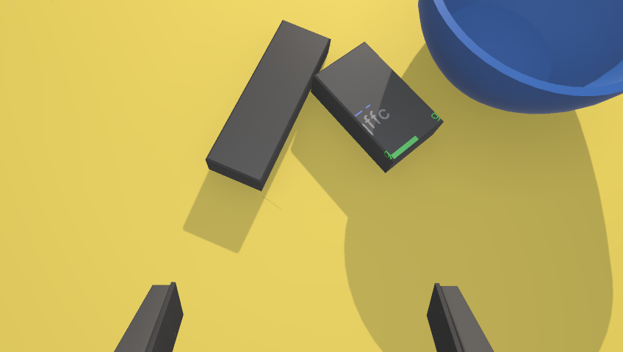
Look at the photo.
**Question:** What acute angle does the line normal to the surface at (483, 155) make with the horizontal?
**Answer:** 90 deg.

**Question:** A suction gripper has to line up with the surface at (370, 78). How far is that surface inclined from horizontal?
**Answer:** 0 deg.

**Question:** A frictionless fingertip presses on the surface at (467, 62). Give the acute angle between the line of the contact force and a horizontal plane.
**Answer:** 6 deg.

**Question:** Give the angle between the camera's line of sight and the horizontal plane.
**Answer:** 69 deg.

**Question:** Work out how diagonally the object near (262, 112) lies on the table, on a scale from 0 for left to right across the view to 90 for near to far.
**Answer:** 68 deg.

